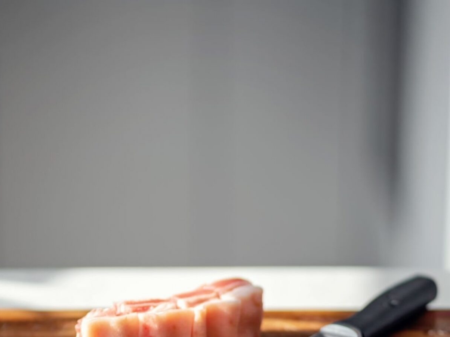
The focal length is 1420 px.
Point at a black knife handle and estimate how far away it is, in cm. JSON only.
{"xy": [393, 308], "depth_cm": 95.6}
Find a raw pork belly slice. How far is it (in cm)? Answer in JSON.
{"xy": [170, 330], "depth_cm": 88.8}
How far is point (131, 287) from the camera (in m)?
1.103
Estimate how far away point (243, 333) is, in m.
0.920
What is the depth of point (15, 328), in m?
0.974
